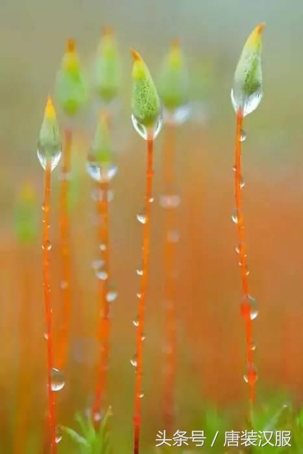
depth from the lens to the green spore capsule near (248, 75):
5.7 centimeters
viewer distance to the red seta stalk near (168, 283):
6.4 centimeters
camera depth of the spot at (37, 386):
6.3 centimeters
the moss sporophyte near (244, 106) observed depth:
5.9 centimeters
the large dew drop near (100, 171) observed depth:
6.3 centimeters
